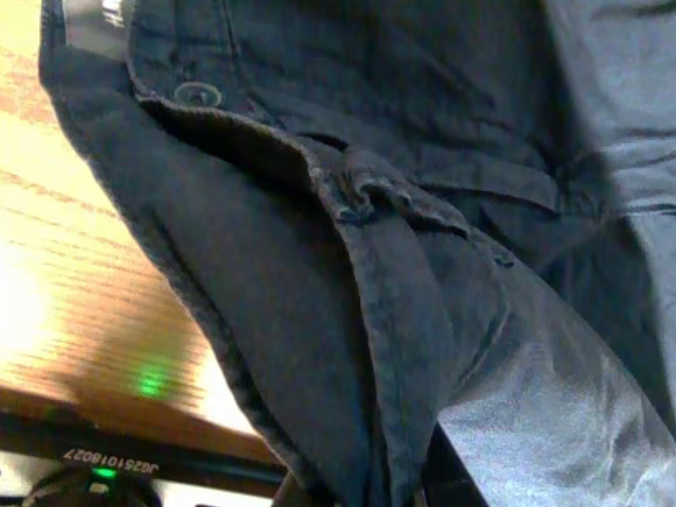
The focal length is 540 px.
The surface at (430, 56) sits 22.8cm from the camera.
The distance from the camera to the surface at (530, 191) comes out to 25.0cm.
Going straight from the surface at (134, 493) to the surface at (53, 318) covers 9.5cm.
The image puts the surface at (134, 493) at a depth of 27.5cm.
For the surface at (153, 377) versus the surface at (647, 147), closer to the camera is the surface at (647, 147).
